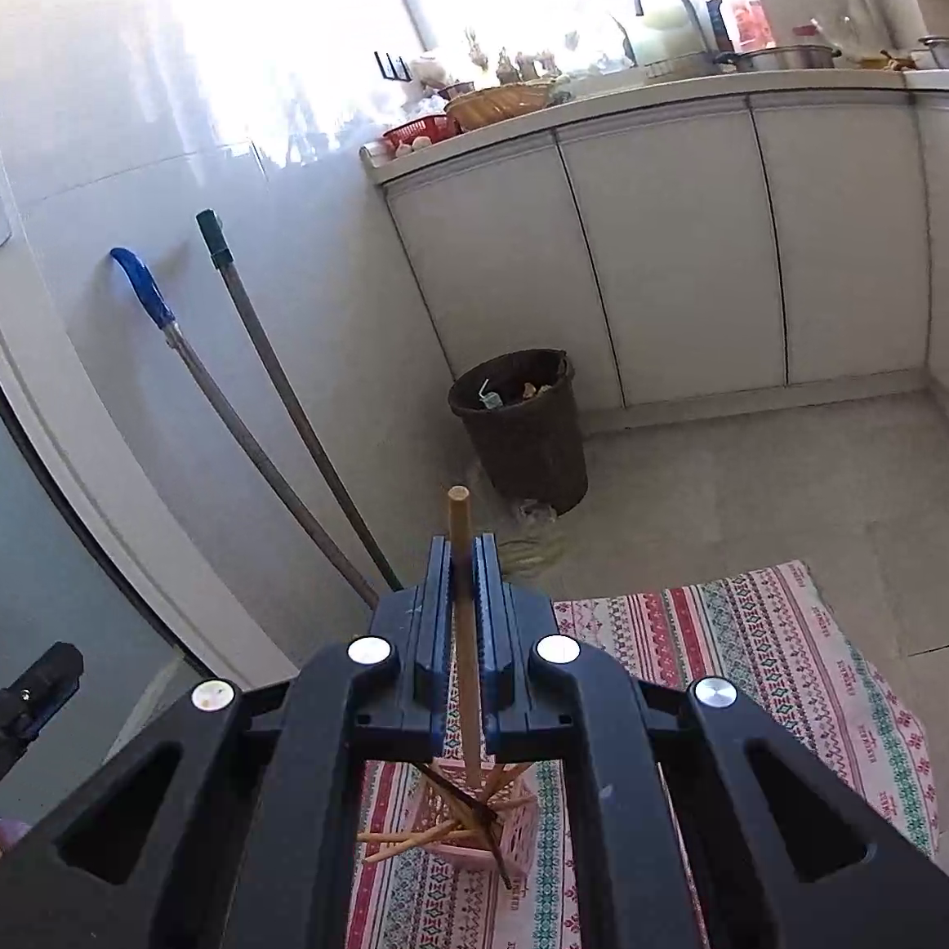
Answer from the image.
The 3D distance between the broom at (277,380) and the cloth at (759,650) comes to 61.8 centimeters.
The brown waste bin measures 21.8 centimeters across.
Of the broom and the basket, the camera is closer to the basket.
Comparing how far the brown waste bin and the cloth are from the camera, the farther is the brown waste bin.
